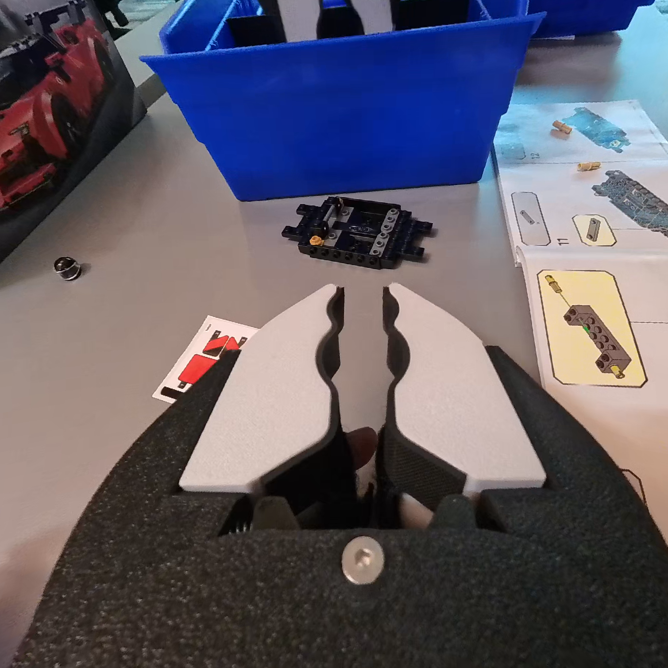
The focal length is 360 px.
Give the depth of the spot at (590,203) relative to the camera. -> Roughly 21.8 centimetres from the viewpoint.
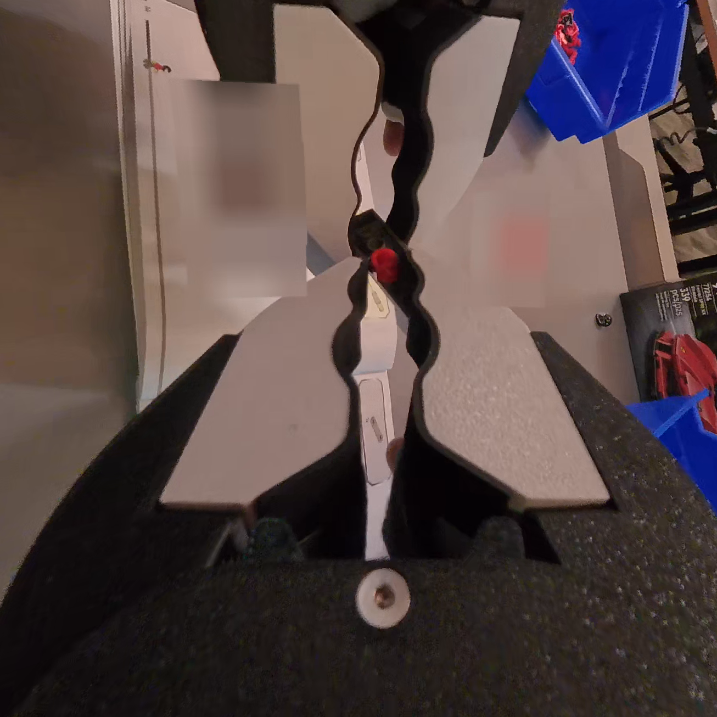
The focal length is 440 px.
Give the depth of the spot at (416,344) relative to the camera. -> Roughly 10.4 centimetres from the viewpoint.
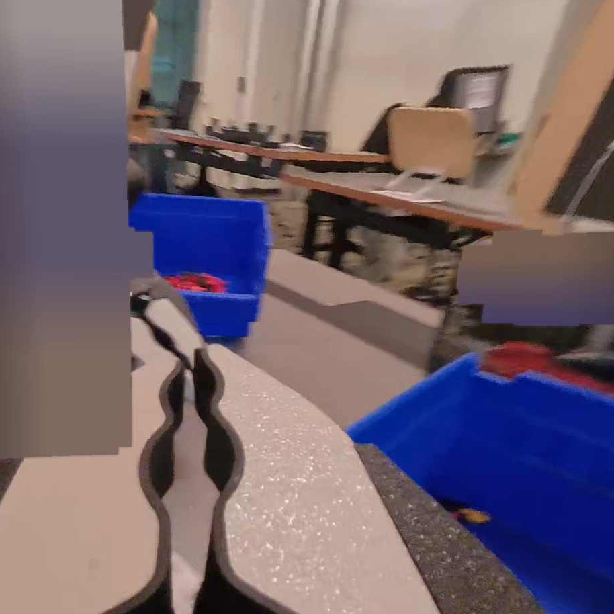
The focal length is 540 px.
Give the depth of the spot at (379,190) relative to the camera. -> Roughly 236.6 centimetres from the viewpoint.
